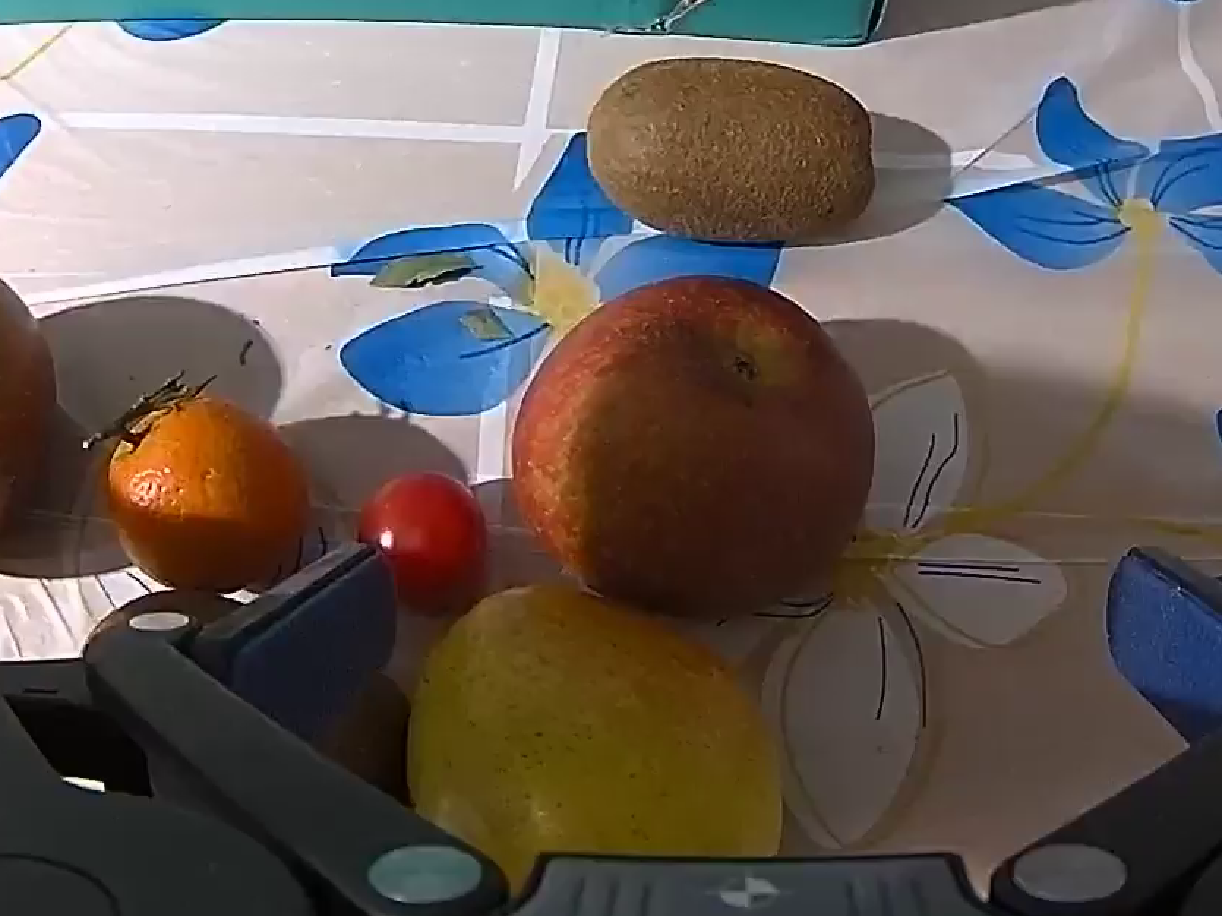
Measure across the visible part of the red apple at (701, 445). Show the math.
Physical span: about 6.5 cm
Opposite edges: (518, 409), (869, 479)
Span in the image = sqrt((869 - 518)^2 + (479 - 409)^2) = 358 px
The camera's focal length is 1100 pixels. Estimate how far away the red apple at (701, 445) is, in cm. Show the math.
Distance = focal length * physical span / span in the image = 1100 * 6.5 / 358 = 20.0 cm
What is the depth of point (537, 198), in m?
0.267
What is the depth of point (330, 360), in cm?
23.8
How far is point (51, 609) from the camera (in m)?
0.198
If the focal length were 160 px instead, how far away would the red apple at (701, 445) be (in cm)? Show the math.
Distance = focal length * physical span / span in the image = 160 * 6.5 / 358 = 2.9 cm
